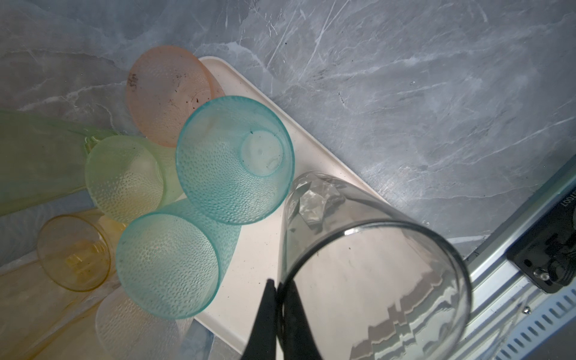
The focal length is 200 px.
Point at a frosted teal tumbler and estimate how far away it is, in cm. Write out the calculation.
Location: (235, 151)
Opposite edges: (176, 160), (294, 160)
Apparent size = 294 − 176 = 118 px
Real size ≈ 7.8 cm
Distance = focal length × real size / apparent size = 200 × 7.8 / 118 = 13.2 cm
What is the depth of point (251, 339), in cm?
6.2
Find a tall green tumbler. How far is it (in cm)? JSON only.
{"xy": [45, 145], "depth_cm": 16.3}
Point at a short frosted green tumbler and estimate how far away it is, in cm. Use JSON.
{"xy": [133, 184], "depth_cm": 17.8}
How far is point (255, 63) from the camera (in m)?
0.233
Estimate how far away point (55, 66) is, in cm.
24.8
